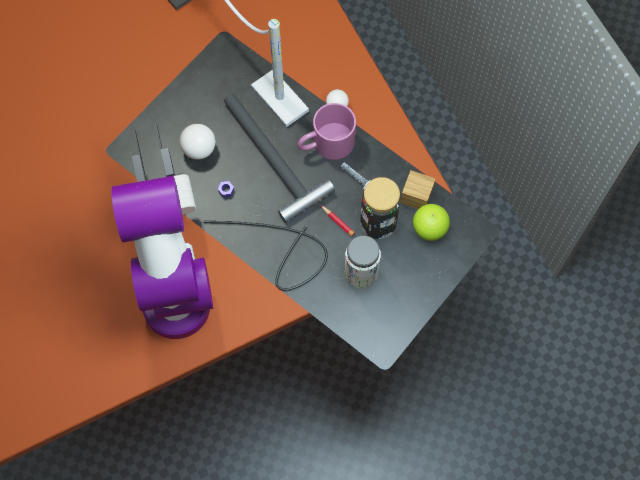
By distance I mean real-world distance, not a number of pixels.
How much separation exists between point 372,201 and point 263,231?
239mm

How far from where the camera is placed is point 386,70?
2.825 m

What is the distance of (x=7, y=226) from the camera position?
6.516ft

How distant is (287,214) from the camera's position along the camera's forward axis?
1965mm

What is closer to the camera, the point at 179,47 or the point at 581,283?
the point at 179,47

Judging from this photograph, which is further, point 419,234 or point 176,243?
point 419,234

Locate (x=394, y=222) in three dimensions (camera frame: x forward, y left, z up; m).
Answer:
(1.926, -0.134, 0.031)

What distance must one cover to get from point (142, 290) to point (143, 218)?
0.141 metres

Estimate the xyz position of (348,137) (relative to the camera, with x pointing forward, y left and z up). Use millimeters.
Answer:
(1967, -52, 188)

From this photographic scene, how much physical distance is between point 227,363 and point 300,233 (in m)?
0.669

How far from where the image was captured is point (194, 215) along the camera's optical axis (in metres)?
1.992

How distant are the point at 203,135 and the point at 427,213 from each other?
43.6 cm

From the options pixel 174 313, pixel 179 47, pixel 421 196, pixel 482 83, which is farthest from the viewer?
pixel 482 83

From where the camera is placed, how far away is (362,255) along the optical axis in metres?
1.833

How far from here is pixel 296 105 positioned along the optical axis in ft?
6.750

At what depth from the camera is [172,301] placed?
69.27 inches

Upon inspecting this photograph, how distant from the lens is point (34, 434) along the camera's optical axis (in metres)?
1.847

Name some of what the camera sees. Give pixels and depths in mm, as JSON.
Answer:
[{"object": "ball", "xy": [197, 141], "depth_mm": 1977}, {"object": "block", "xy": [417, 190], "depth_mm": 1956}]
